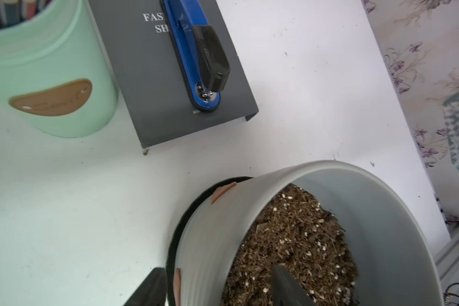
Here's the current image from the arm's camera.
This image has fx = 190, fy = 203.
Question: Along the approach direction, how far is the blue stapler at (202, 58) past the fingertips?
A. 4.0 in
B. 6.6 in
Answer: B. 6.6 in

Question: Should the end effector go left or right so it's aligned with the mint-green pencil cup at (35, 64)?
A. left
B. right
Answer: A. left

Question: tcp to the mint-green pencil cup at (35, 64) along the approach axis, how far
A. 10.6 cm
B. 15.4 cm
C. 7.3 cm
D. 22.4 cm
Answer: C. 7.3 cm

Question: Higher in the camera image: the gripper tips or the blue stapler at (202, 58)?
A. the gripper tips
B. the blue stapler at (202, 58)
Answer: B. the blue stapler at (202, 58)

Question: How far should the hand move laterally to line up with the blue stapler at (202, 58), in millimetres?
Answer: Left 19 mm

